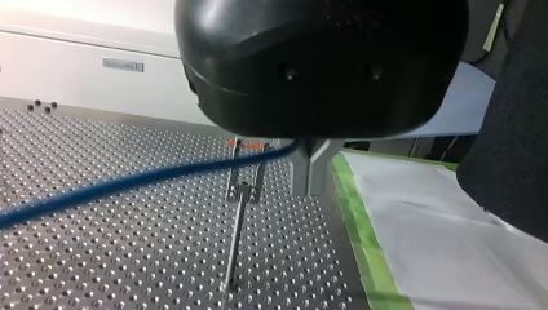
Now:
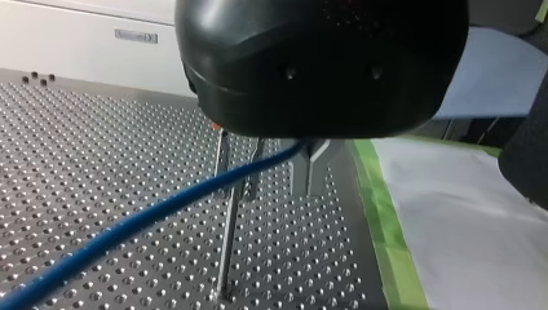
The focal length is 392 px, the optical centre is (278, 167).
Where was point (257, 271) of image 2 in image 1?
[257, 268]
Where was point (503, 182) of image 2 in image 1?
[461, 193]
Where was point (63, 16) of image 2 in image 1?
[54, 46]
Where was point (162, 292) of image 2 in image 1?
[179, 285]
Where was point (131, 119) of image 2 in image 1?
[132, 142]
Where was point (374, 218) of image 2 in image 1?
[351, 224]
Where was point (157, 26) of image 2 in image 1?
[143, 55]
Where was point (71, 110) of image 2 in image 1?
[77, 135]
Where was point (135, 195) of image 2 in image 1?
[145, 208]
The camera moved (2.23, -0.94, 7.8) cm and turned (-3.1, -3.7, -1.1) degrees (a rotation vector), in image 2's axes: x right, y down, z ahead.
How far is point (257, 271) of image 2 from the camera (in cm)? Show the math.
Match in image 1: (257, 268)
Lens distortion: small
Without the rotation = (257, 268) rotated by (3.1, 3.7, 1.1) degrees = (281, 245)
Disparity in y = 245 − 271 = -26 px
Pixels from centre = 245 − 167 = 78 px
Depth = (focal length × move down − pixels from centre × move ahead) / disparity = (392 × (-0.94) − 78 × 7.8) / (-26) = (-368.48 − 608.4) / (-26) = -976.88 / (-26) = 37.6 cm
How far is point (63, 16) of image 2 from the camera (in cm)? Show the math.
Match in image 1: (54, 46)
Lens distortion: small
Without the rotation = (54, 46) rotated by (3.1, 3.7, 1.1) degrees = (85, 23)
Disparity in x = 85 − 63 = 22 px
Pixels from centre = 85 − 278 = -193 px
Depth = (focal length × move right − pixels from centre × move ahead) / disparity = (392 × 2.23 − (-193) × 7.8) / 22 = (874.16 − (-1505.4)) / 22 = 2379.56 / 22 = 108.2 cm
